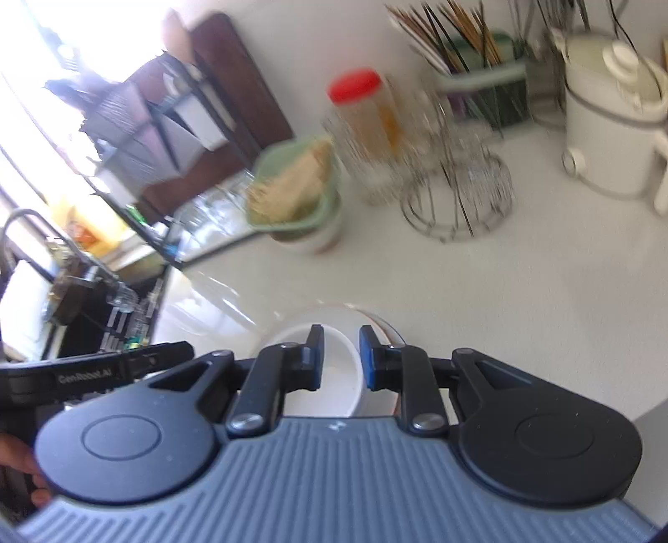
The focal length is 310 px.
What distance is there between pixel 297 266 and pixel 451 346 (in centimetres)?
26.2

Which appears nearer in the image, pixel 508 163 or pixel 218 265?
pixel 508 163

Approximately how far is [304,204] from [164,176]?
278mm

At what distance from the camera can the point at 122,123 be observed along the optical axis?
361mm

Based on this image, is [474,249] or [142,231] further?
[142,231]

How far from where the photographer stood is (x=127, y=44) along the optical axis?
1.243 ft

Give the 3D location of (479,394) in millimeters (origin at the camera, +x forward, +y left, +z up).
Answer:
(62, -33, -33)

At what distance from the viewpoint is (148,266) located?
0.700m

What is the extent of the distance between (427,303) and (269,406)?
1.036 feet

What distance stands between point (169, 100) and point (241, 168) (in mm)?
203

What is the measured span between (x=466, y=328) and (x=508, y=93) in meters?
0.400

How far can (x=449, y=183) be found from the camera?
445 mm

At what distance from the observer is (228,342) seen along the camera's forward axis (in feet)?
1.427

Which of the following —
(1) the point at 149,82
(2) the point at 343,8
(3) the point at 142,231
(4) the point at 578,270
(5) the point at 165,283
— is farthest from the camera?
(5) the point at 165,283

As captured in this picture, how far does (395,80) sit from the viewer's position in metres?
0.450

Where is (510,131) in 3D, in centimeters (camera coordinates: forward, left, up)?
(45.9, -31.4, 22.7)

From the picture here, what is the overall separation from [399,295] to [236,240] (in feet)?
1.140

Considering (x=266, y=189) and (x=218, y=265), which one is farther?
(x=218, y=265)

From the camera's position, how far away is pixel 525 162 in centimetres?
41.2

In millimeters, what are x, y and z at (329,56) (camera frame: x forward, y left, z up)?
(458, 15, 353)

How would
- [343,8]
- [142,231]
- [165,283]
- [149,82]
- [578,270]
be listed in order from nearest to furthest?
[578,270], [149,82], [343,8], [142,231], [165,283]

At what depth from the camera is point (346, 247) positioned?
0.455m

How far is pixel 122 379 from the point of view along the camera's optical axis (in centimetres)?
13.2
